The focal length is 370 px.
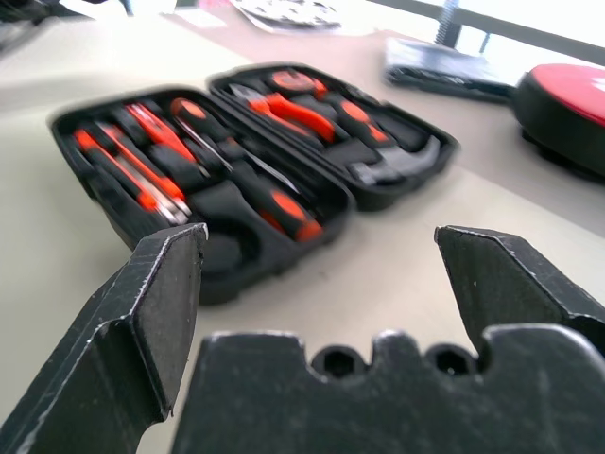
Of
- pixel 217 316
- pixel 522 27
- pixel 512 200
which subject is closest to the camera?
pixel 217 316

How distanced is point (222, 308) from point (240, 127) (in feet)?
0.60

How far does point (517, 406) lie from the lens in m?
0.04

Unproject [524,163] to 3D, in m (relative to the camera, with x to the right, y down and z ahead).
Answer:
(0.233, -0.065, 0.381)

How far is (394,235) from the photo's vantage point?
276 mm

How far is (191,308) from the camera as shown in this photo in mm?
88

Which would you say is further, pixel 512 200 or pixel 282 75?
pixel 282 75

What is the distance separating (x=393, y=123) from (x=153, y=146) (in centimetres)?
22.6

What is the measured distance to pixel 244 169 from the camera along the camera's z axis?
285mm

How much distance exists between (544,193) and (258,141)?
26.5 cm

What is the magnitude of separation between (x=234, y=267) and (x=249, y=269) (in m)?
0.01

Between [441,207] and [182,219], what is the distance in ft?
0.67

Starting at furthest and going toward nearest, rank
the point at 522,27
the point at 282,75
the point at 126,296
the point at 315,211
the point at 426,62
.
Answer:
the point at 522,27 → the point at 426,62 → the point at 282,75 → the point at 315,211 → the point at 126,296

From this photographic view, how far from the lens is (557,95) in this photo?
348 millimetres

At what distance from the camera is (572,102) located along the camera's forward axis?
0.34m

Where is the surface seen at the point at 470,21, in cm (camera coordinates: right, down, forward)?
(35.1, -41.9, 75.2)

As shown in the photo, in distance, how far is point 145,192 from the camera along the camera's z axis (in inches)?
10.15

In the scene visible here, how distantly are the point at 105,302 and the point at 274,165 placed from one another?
252mm

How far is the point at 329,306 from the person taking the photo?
0.22 m

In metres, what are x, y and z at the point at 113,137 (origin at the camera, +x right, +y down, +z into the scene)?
(-0.153, -0.074, 0.307)

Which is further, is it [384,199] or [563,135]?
[563,135]

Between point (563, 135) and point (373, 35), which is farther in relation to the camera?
point (373, 35)

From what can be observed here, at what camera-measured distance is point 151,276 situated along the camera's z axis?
0.07 meters
